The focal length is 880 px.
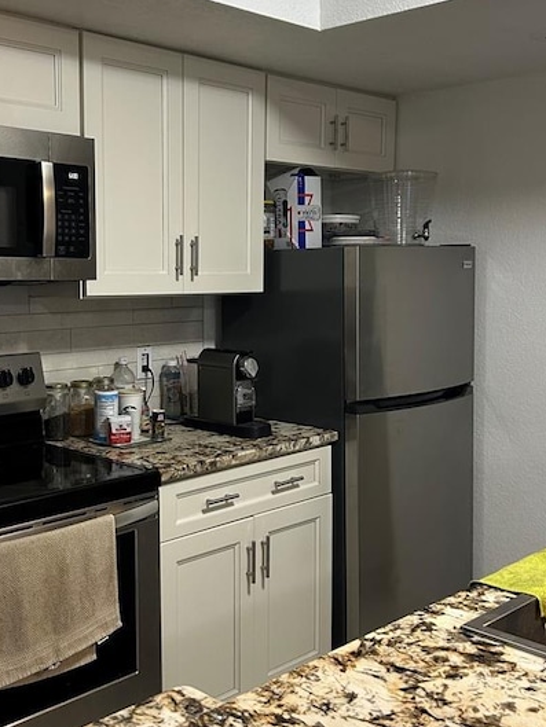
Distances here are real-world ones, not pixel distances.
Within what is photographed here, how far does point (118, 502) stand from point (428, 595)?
55.7 inches

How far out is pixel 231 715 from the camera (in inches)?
41.6

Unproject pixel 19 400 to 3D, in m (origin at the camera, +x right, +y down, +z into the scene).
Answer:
(-0.75, 0.11, 2.58)

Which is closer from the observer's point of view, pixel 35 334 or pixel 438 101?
pixel 35 334

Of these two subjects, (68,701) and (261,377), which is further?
(261,377)

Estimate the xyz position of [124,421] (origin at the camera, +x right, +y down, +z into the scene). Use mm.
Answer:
(-448, 174, 2647)

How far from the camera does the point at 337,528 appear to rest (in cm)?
298

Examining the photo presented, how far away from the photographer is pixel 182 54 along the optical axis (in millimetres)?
2690

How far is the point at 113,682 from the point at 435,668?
52.6 inches

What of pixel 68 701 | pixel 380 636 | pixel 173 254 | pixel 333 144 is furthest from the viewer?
pixel 333 144

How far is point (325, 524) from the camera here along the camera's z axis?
2946 mm

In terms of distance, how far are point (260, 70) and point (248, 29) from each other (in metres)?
0.48

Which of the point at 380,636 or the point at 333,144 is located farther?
the point at 333,144

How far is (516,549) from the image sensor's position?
3337 millimetres

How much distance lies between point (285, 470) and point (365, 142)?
139 centimetres

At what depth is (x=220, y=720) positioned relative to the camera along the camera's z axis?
1.04 metres

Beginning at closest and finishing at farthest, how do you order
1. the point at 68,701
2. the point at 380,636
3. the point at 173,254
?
the point at 380,636, the point at 68,701, the point at 173,254

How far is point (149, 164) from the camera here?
8.59 feet

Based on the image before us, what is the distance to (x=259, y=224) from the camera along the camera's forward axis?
3.01 m

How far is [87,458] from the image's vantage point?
246 centimetres

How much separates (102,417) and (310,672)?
1.62 metres

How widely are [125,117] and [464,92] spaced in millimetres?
1434

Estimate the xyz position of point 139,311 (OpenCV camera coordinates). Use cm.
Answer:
(-46, -18, 305)
